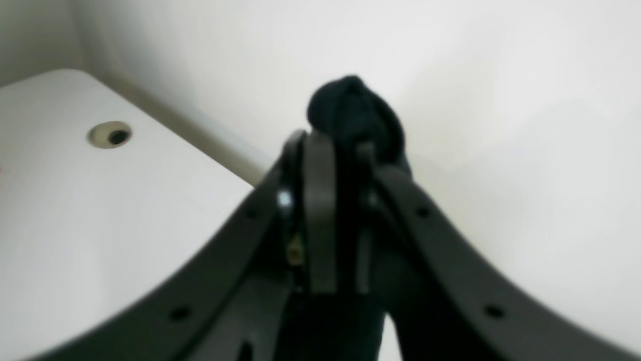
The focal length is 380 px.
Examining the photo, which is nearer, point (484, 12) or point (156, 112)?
point (484, 12)

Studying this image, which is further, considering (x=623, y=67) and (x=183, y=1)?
(x=183, y=1)

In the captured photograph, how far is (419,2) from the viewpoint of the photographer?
1.455 ft

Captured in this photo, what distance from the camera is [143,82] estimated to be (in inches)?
33.70

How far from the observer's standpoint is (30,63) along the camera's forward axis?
848 mm

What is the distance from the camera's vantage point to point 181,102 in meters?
0.81

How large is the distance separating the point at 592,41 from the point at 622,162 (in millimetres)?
136

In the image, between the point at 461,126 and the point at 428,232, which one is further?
the point at 461,126

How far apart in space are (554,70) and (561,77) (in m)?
0.01

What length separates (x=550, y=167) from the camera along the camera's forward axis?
1.452 feet

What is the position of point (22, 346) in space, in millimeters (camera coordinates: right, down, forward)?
(-336, 188, 447)

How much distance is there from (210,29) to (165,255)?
383mm

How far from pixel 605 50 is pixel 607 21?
0.091 ft

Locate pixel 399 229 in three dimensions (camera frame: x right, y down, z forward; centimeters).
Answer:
(1.7, 1.0, 8.2)

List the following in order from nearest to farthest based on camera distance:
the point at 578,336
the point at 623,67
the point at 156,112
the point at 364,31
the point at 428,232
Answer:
1. the point at 578,336
2. the point at 428,232
3. the point at 623,67
4. the point at 364,31
5. the point at 156,112

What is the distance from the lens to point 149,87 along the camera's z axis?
851 millimetres

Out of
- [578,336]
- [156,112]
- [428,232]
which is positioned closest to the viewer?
[578,336]

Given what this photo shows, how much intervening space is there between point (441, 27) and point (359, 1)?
0.370 ft

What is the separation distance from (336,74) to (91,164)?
1.406ft

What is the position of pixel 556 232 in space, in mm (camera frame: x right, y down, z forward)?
(303, 67, 475)

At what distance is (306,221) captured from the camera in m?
0.10

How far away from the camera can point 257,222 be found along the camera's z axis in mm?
83

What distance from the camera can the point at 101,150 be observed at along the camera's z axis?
0.67 m
